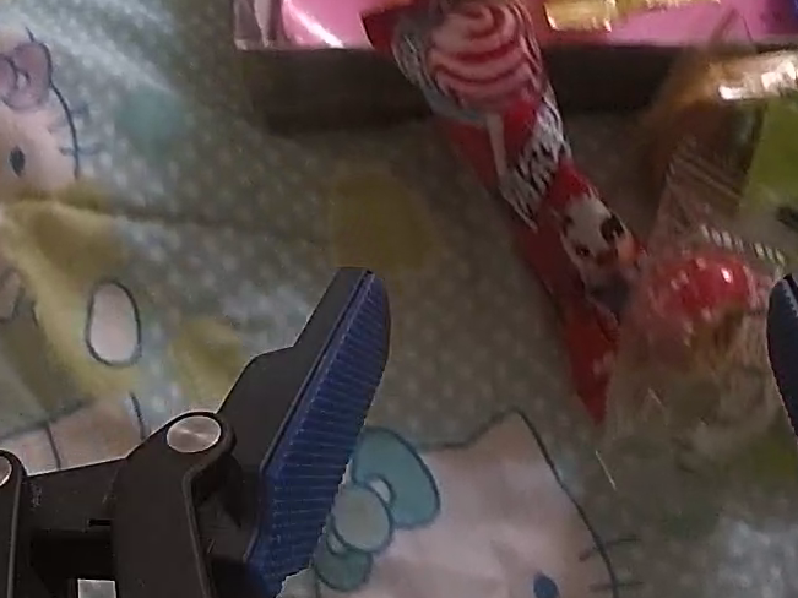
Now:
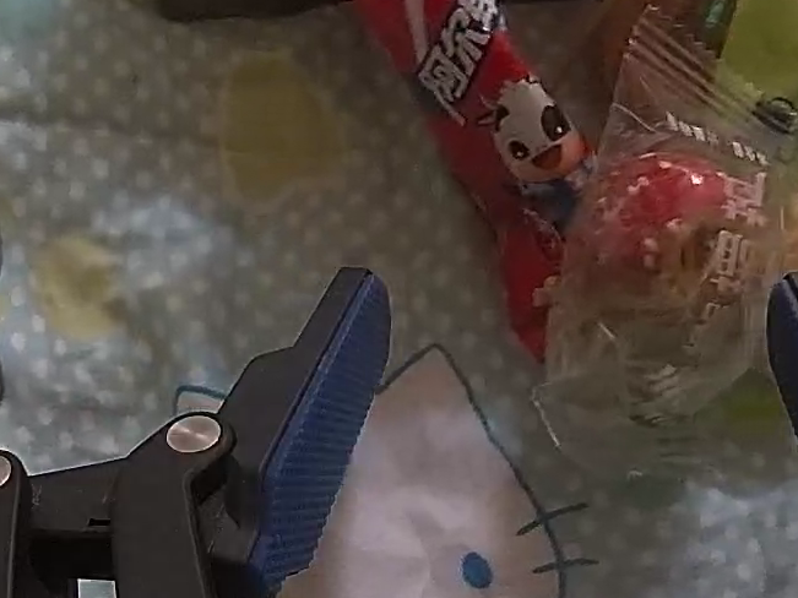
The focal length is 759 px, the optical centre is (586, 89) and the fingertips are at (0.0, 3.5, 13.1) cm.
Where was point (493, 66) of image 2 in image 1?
[561, 186]
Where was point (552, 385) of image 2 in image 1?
[610, 440]
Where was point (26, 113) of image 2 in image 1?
[161, 215]
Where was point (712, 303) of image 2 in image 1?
[738, 373]
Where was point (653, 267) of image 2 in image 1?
[691, 345]
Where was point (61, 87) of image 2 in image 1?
[192, 195]
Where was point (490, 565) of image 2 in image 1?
[557, 585]
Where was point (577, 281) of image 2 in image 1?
[630, 355]
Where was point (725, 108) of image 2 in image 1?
[751, 215]
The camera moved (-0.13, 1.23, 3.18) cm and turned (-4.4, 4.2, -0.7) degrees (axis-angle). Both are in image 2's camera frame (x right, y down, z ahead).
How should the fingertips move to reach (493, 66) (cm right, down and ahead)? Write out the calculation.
Same point in image 1: (561, 186)
Lens distortion: small
With the camera's turn undone = (561, 186) rotated by (4.4, -4.2, 0.7) degrees = (505, 127)
Disparity in y = 127 - 66 = 61 px
Pixels from centre = 127 - 89 = 38 px
Depth = (focal length * move down - pixels from centre * move ahead) / disparity = (759 * 1.23 - 38 * 3.18) / 61 = (933.57 - 120.84) / 61 = 812.73 / 61 = 13.3 cm
Right of the camera = (x - centre x) * depth / focal length = (493 - 586) * 13.3 / 759 = -1.6 cm
Down from the camera = (y - centre y) * depth / focal length = (66 - 89) * 13.3 / 759 = -0.4 cm
Offset = (right, down, depth) - fingertips = (-1.6, -0.4, 13.3) - (0.0, 3.5, 13.1) = (-1.6, -3.9, 0.2) cm
Between the fingers? no
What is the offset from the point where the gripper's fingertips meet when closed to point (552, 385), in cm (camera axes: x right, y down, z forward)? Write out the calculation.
Same point in image 1: (610, 440)
Lens distortion: too large to triangulate
Estimated depth ≈ 12.1 cm
Right of the camera ≈ -0.6 cm
Down from the camera ≈ 5.0 cm
Offset = (right, down, depth) - fingertips = (-0.6, 5.0, 12.1) - (0.0, 3.5, 13.1) = (-0.6, 1.5, -1.0) cm
Between the fingers? maybe
